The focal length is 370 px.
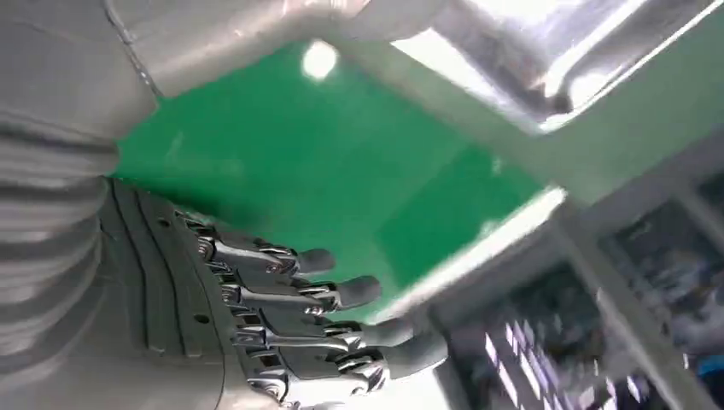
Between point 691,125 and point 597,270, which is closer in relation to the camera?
point 691,125

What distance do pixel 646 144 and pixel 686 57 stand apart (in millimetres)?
140

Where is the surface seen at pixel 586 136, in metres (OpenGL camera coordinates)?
(0.225, 0.072, -0.370)

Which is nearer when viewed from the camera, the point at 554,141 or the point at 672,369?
the point at 554,141

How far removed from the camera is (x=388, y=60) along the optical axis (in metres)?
0.22

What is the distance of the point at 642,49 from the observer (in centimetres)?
14.2

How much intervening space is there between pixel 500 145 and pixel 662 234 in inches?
89.61

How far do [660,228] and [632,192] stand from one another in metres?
0.24

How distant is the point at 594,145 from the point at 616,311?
7.043 feet

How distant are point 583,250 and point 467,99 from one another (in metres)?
2.34

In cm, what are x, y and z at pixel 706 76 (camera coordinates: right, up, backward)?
(32.8, 12.5, -35.0)

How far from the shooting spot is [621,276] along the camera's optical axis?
6.937 feet

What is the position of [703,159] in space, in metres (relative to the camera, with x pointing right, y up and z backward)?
(1.784, 0.251, -1.921)

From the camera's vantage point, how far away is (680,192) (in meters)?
1.97

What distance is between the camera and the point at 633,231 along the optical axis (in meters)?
2.10

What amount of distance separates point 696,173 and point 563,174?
2154 mm

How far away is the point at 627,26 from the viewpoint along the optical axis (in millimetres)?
142

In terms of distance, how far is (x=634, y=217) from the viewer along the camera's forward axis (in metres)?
2.10

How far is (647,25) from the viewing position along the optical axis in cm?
14.0

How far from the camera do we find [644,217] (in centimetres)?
207.0
